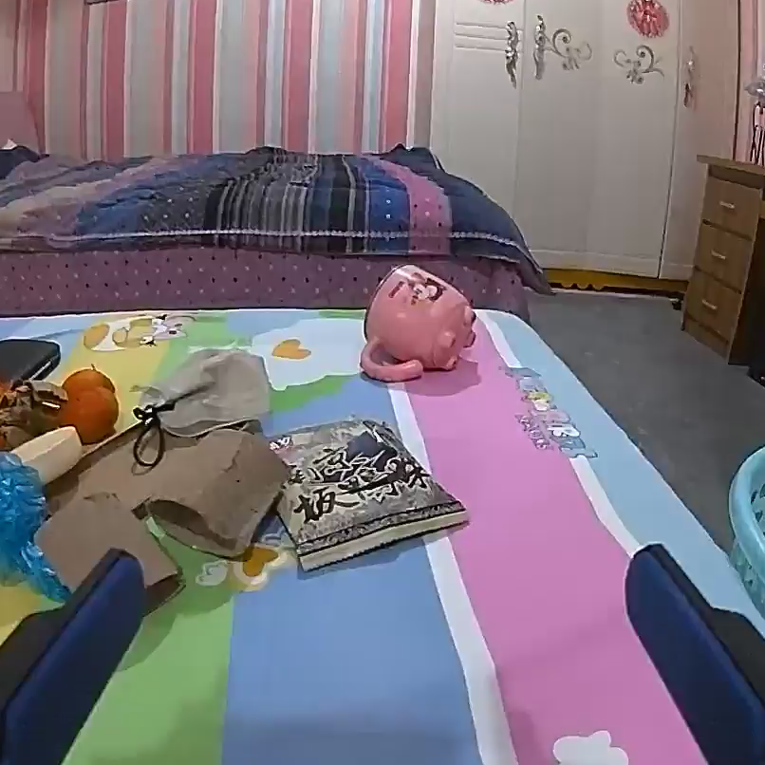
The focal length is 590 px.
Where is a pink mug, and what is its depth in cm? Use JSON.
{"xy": [419, 323], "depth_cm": 45.9}
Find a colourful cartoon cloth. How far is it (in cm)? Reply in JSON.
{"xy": [424, 764], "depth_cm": 17.8}
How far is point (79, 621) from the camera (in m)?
0.08
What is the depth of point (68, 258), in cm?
116.0
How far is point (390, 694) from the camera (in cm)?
20.8
